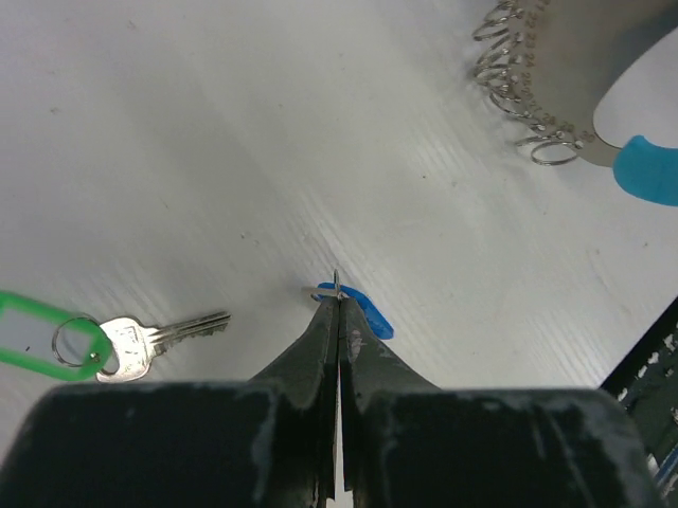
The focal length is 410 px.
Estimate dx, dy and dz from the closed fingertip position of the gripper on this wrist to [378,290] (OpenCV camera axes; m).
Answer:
(0.018, -0.002, 0.040)

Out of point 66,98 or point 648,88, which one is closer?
point 66,98

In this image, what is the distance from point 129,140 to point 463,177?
148mm

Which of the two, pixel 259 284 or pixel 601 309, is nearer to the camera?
pixel 259 284

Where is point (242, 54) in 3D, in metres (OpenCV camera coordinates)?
(-0.042, -0.082, 0.168)

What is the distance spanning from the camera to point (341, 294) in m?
0.181

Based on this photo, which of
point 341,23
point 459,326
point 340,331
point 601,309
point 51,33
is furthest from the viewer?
point 601,309

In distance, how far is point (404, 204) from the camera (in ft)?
0.635

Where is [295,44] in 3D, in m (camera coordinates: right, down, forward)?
(-0.022, -0.089, 0.176)

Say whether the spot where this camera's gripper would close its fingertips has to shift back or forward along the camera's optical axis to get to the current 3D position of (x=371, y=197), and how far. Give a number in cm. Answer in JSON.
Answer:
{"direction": "forward", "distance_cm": 3.9}

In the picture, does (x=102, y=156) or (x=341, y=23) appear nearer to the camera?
(x=102, y=156)

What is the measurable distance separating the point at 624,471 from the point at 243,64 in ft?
0.586

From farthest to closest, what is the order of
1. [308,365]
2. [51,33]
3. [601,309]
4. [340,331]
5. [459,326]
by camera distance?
[601,309] > [459,326] > [51,33] > [340,331] > [308,365]

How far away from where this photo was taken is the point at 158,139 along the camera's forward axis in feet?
0.518

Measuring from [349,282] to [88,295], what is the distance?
0.102 meters

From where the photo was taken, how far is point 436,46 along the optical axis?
199mm

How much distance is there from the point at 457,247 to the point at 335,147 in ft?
0.252

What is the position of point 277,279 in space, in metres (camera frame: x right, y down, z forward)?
(-0.029, 0.011, 0.174)

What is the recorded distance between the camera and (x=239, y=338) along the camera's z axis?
16.9 cm

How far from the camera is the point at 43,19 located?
145 mm

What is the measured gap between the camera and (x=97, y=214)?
151 mm

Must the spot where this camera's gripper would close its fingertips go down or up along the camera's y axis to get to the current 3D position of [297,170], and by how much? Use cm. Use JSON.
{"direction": "up", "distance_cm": 5.4}

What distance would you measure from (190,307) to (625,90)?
0.269m

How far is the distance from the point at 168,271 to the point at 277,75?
0.092 meters

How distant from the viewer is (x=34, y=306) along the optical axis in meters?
0.144

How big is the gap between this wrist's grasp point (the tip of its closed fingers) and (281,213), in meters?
0.050

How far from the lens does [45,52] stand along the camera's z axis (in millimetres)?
145
